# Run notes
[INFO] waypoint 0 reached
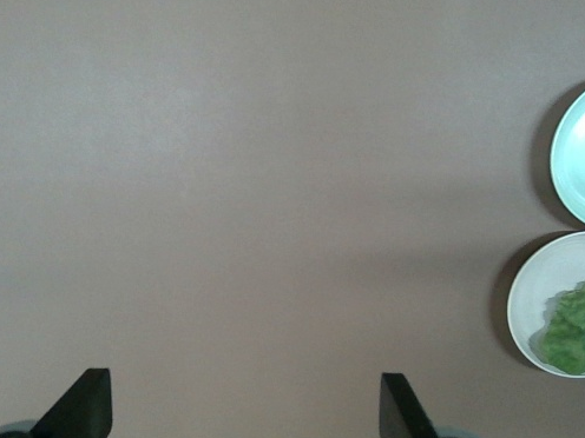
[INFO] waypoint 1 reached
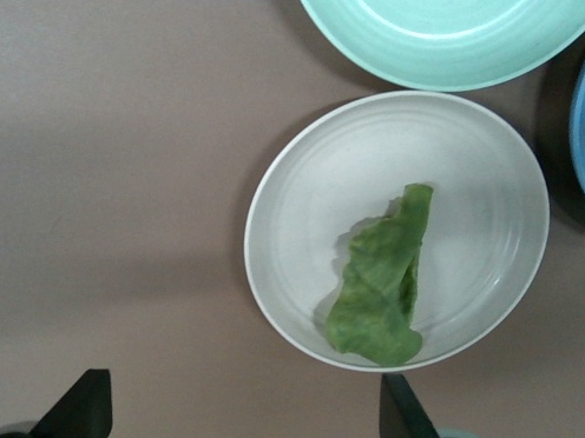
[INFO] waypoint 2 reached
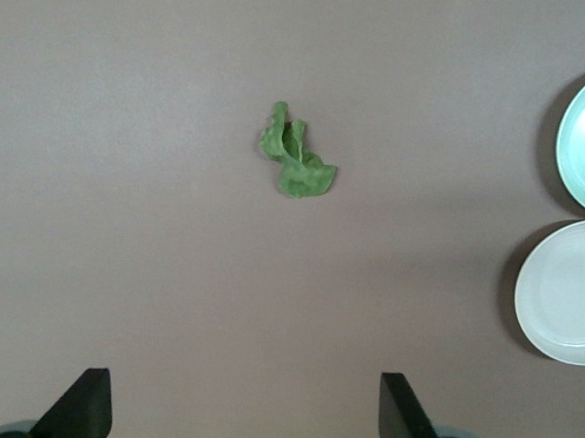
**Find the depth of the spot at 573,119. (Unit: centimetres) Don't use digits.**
Fifty-eight centimetres.

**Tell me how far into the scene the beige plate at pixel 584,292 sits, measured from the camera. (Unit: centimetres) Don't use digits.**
Sixty-two centimetres.

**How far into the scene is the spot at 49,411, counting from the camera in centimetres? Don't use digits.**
Twelve centimetres.

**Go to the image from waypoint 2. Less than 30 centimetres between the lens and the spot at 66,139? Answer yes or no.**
No.

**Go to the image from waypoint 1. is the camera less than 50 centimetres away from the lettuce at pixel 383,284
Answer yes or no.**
Yes.

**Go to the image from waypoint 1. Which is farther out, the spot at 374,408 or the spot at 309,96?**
The spot at 374,408.

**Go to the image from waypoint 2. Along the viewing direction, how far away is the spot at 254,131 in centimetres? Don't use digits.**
Sixty centimetres.

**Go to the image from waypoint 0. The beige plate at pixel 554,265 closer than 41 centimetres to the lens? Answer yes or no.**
No.

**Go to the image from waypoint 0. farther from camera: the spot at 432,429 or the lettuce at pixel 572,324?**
The lettuce at pixel 572,324.

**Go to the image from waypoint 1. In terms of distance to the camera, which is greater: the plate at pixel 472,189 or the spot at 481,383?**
The spot at 481,383.

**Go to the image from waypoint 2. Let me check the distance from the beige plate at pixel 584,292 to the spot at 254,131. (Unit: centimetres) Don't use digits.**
Forty-nine centimetres.

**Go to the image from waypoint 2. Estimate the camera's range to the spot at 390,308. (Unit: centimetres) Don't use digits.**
Sixty-three centimetres.

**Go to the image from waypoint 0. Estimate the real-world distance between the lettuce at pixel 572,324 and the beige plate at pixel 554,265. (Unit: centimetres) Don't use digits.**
Eight centimetres.

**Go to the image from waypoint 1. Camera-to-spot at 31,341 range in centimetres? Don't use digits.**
Thirty-three centimetres.

